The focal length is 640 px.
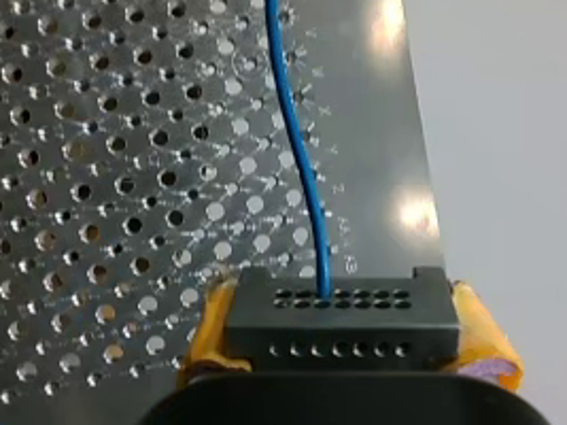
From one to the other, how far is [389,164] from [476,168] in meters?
0.055

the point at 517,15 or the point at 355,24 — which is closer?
the point at 355,24

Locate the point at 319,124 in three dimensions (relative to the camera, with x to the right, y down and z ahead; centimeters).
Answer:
(1.8, -4.4, 32.2)

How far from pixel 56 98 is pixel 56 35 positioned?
30mm

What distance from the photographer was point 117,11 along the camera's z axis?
0.313m

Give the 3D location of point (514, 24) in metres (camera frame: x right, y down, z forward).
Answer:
(0.127, -0.103, 0.344)

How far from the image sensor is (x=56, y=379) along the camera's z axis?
314mm

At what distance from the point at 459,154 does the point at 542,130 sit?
0.164 feet

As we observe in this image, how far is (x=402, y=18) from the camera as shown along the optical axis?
32.5cm

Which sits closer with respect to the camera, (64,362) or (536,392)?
(64,362)

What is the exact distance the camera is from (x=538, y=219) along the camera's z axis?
1.143 ft

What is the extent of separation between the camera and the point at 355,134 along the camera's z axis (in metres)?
0.324

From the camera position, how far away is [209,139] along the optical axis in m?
0.318

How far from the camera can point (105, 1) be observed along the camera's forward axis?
0.314 meters

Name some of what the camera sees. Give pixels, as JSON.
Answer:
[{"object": "black connector", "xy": [342, 315]}]

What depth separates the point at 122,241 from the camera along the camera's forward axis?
0.315m

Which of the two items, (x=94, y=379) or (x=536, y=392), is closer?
(x=94, y=379)

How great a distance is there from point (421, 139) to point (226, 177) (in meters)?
0.102
